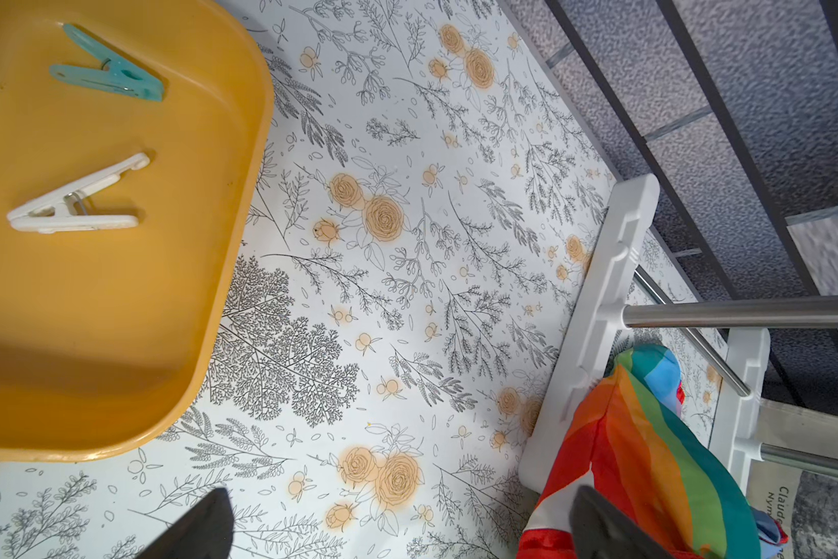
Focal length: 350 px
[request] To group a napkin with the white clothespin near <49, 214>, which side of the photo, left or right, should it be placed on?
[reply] Left.
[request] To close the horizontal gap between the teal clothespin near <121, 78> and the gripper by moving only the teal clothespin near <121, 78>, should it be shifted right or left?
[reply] Right.
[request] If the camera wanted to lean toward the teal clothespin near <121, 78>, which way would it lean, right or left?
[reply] Left.
